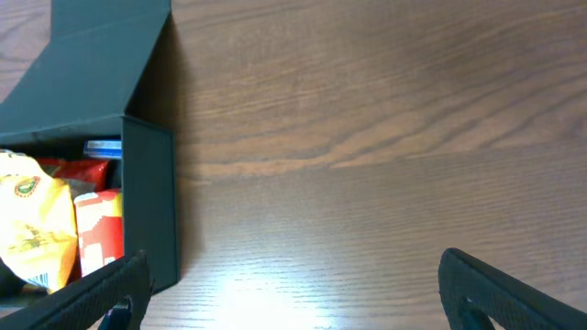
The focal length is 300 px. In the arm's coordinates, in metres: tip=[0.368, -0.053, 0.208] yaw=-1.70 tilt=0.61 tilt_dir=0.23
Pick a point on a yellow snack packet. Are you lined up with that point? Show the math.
Yellow snack packet: at (38, 224)
Where the gripper would land if lowered straight down: (341, 226)
Error right in the image ≈ -0.314 m
Error up in the image ≈ -0.003 m
Image right, in the arm's axes = (cos(yaw), sin(yaw)) = (cos(-1.70), sin(-1.70)) = (-0.129, -0.992)
Image up, in the arm's axes = (-sin(yaw), cos(yaw)) = (0.992, -0.129)
Move = error right * image right + error up * image up = -0.314 * (-0.129, -0.992) + (-0.003) * (0.992, -0.129) = (0.038, 0.312) m
New position = tip + move = (0.368, -0.053) + (0.038, 0.312) = (0.406, 0.259) m
Distance to move = sqrt(0.038^2 + 0.312^2) = 0.314 m
Lined up (within 0.02 m)? 0.314 >= 0.02, so no
